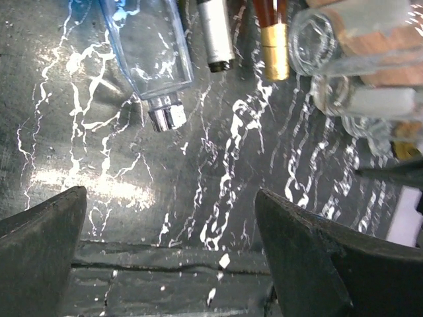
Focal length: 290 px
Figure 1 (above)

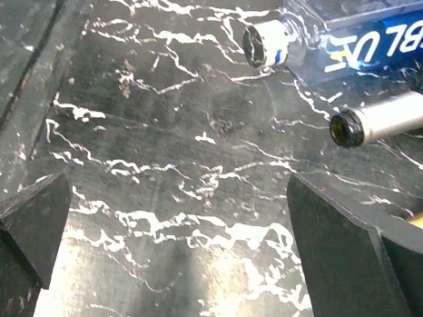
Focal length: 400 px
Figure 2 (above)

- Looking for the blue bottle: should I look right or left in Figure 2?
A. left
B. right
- B.
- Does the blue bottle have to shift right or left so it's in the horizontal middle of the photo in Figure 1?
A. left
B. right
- B.
